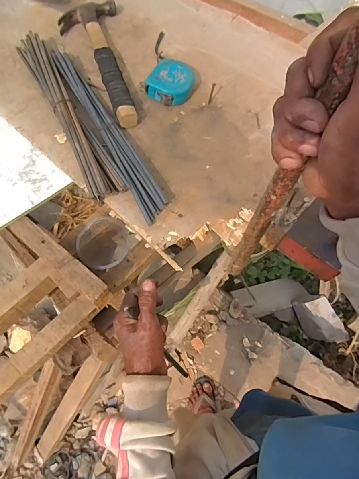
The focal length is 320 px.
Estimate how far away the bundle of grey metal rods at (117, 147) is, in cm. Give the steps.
Endpoints: (64, 52), (159, 214)
Real span: about 32.3 cm
Span in pixels = sqrt((159 - 64)^2 + (214 - 52)^2) = 188 px
Distance = focal length * real span / span in pixels = 320 * 32.3 / 188 = 55.0 cm
